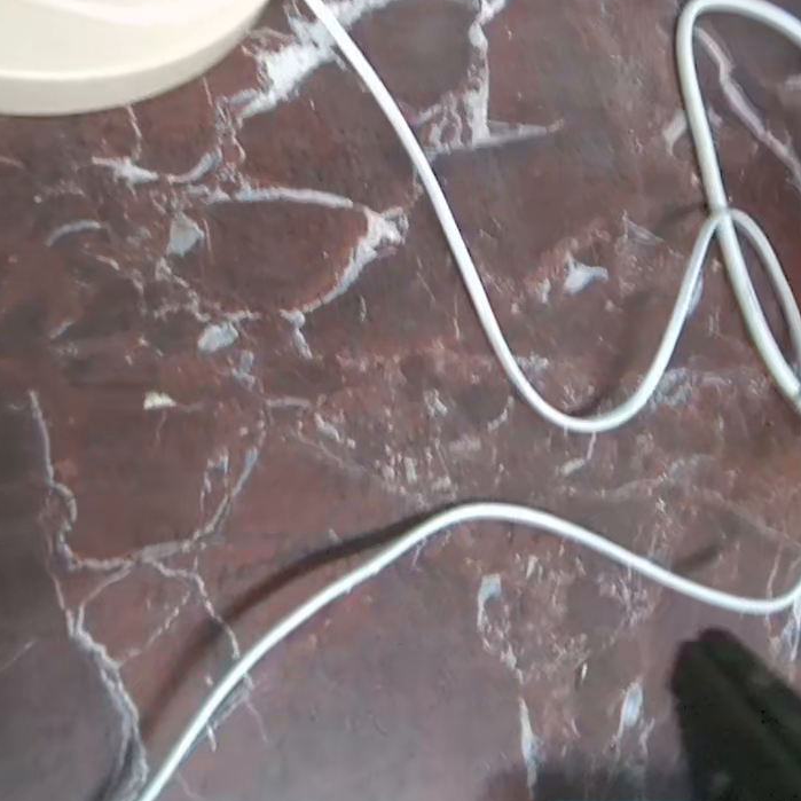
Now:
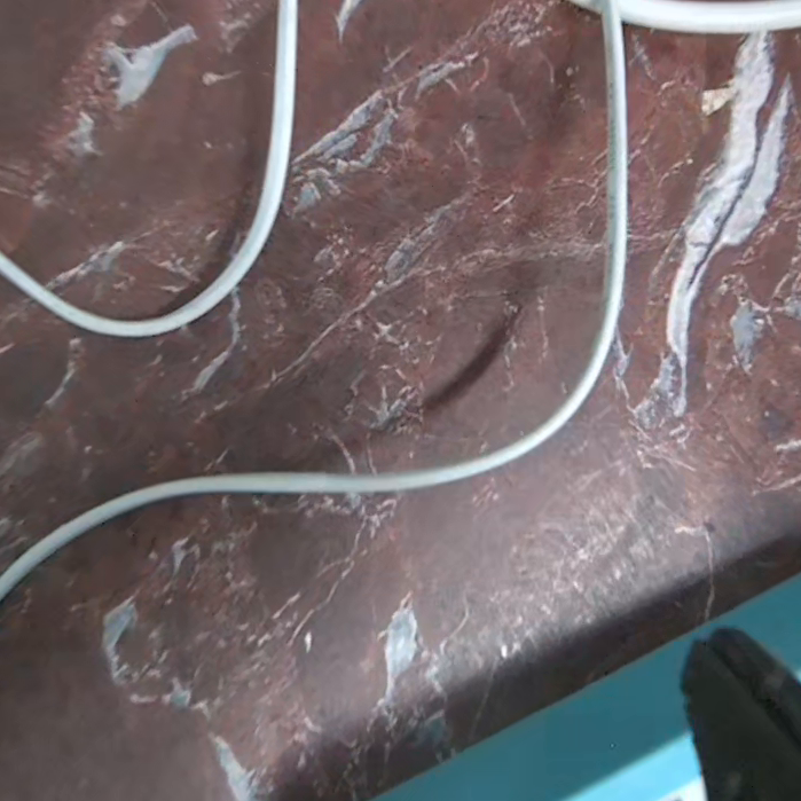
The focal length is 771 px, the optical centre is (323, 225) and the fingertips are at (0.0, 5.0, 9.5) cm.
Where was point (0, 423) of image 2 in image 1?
[461, 419]
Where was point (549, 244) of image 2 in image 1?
[747, 512]
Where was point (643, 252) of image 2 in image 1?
[789, 550]
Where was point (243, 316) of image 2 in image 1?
[595, 447]
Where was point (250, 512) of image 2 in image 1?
[573, 566]
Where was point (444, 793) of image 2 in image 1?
out of view
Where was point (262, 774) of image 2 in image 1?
[541, 743]
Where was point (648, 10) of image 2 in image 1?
out of view
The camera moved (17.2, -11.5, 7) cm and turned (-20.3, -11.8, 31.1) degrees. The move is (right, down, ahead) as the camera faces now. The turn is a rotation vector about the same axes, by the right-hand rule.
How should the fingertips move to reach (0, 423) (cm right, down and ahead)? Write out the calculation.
Same point in image 1: (461, 419)
Lens distortion: small
Corrected for the turn = (461, 419) rotated by (20.3, 11.8, -31.1) degrees = (638, 8)
Parallax in x = 638 - 0 = 638 px
Pixels from centre = 638 - 323 = 315 px
Depth = (focal length * move right - pixels from centre * move ahead) / parallax = (771 * 17.2 - 315 * 7) / 638 = (13261.2 - 2205) / 638 = 11056.2 / 638 = 17.3 cm
Right of the camera ~ -7.3 cm
Down from the camera ~ 4.2 cm
From the fingertips = (right, down, depth) - fingertips = (-7.3, 4.2, 17.3) - (0.0, 5.0, 9.5) = (-7.3, -0.8, 7.8) cm
Between the fingers? no
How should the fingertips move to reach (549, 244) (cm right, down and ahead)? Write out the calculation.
Same point in image 1: (747, 512)
Lens distortion: small
Corrected for the turn = (747, 512) rotated by (20.3, 11.8, -31.1) degrees = (999, -79)
Parallax in x = 999 - 549 = 450 px
Pixels from centre = 999 - 323 = 676 px
Depth = (focal length * move right - pixels from centre * move ahead) / parallax = (771 * 17.2 - 676 * 7) / 450 = (13261.2 - 4732) / 450 = 8529.2 / 450 = 19.0 cm
Right of the camera = (x - centre x) * depth / focal length = (549 - 323) * 19.0 / 771 = 5.6 cm
Down from the camera = (y - centre y) * depth / focal length = (244 - 225) * 19.0 / 771 = 0.5 cm
From the fingertips = (right, down, depth) - fingertips = (5.6, 0.5, 19.0) - (0.0, 5.0, 9.5) = (5.6, -4.5, 9.5) cm
Between the fingers? no
